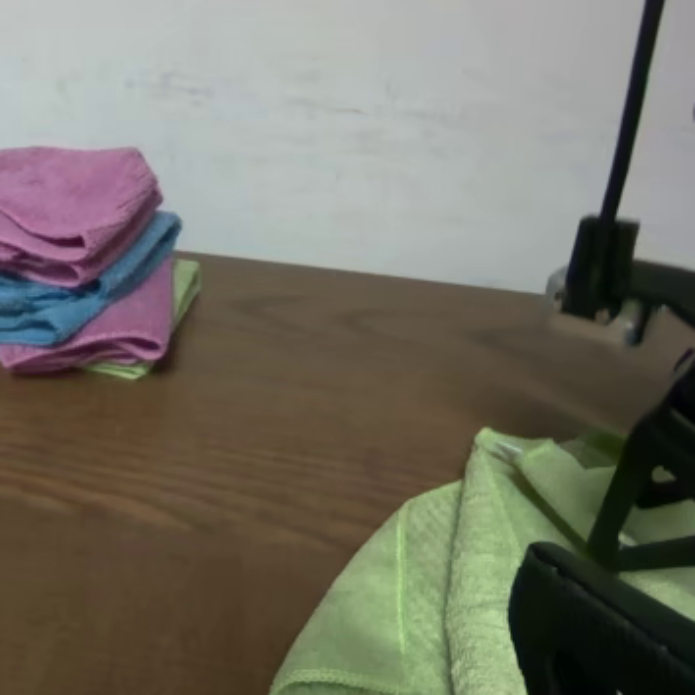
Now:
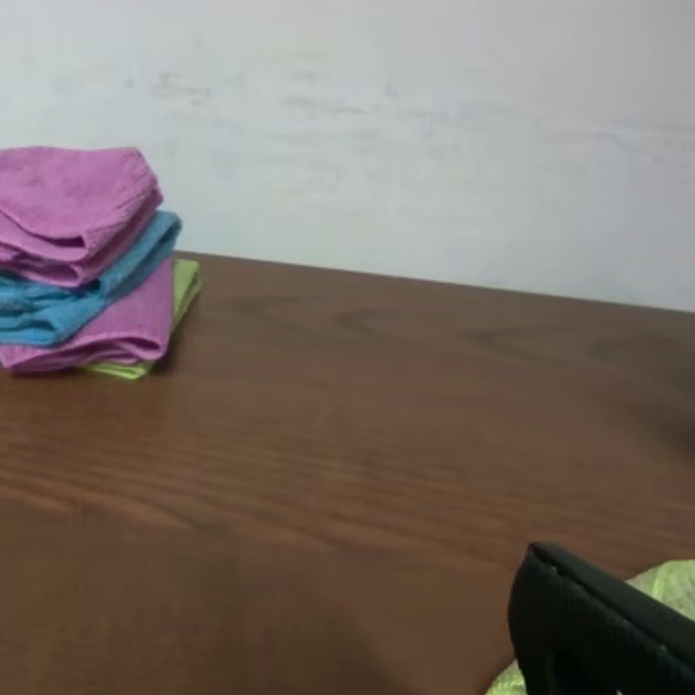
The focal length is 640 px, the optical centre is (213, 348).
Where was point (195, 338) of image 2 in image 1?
[195, 338]
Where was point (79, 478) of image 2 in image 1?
[79, 478]
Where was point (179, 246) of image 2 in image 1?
[179, 246]
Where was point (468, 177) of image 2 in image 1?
[467, 177]
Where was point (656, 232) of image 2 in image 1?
[655, 232]
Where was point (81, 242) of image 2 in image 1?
[81, 242]
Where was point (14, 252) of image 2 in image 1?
[15, 252]
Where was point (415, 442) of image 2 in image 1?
[414, 442]
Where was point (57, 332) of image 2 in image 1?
[57, 332]
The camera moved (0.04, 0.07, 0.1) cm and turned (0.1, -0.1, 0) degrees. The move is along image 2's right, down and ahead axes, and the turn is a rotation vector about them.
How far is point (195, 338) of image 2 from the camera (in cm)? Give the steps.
In image 1: (195, 338)
Lens distortion: small
Without the rotation = (195, 338) rotated by (-0.1, 0.1, 0) degrees = (196, 339)
Shift in x = 196 − 195 = 1 px, too small to triangulate
Depth by eye ≈ 49.1 cm
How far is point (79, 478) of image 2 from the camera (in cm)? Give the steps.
In image 1: (79, 478)
Lens distortion: small
Without the rotation = (79, 478) rotated by (-0.1, 0.1, 0) degrees = (80, 479)
Shift in x = 80 − 79 = 1 px, too small to triangulate
Depth by eye ≈ 35.2 cm
